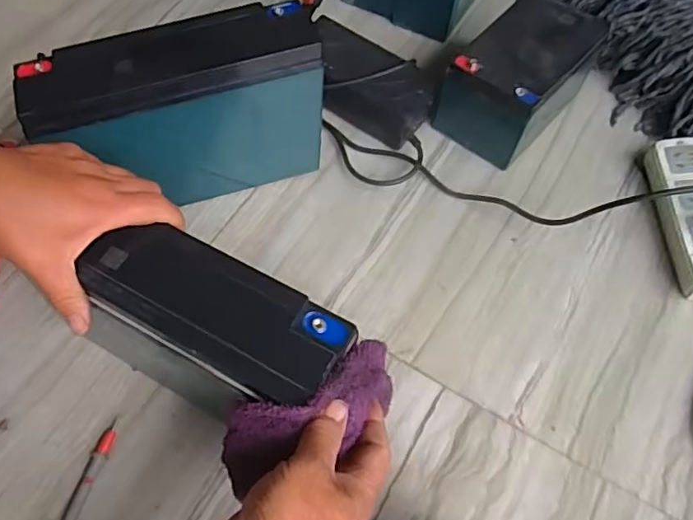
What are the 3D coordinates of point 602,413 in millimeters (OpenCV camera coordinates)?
(220, 134, 539)

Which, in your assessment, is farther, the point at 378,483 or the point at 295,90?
the point at 295,90

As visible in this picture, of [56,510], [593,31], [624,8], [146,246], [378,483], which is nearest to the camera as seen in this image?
[378,483]

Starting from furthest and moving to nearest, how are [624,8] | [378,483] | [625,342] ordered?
[624,8] → [625,342] → [378,483]

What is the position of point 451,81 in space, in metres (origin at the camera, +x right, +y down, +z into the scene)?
(0.107, -0.185, 0.637)

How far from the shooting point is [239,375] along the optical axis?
370 millimetres

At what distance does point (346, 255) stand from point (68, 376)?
29.3cm

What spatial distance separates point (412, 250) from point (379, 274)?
4.6 cm

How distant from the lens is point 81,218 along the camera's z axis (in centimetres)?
37.4

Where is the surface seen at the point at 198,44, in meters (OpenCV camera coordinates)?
(-0.129, -0.186, 0.505)

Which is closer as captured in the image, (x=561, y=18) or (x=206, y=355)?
(x=206, y=355)

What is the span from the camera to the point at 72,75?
48.5 cm

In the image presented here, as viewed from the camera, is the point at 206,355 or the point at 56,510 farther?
the point at 56,510

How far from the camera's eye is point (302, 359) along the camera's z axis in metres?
0.365

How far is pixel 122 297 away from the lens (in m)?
0.384

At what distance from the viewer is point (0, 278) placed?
0.565m

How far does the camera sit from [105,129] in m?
0.601

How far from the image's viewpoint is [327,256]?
1.965ft

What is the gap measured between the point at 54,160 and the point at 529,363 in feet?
1.422

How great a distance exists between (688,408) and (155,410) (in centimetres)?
47.1

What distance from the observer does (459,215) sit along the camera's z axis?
0.639 m

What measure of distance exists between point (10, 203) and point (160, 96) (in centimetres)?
18.6

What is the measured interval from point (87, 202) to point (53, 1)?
1.949 feet
